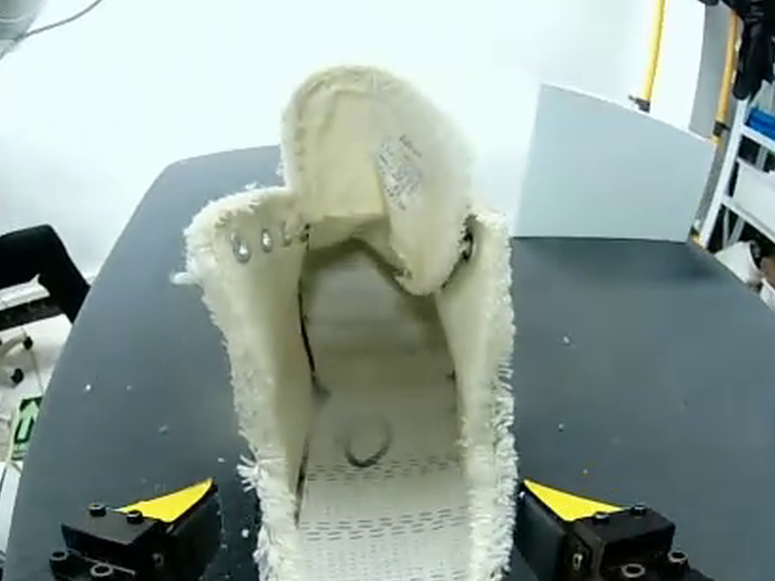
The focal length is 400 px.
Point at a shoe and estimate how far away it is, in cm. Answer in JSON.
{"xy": [370, 339], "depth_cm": 20.8}
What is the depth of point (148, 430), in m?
0.17
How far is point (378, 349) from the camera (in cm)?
20.3
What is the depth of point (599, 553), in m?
0.06
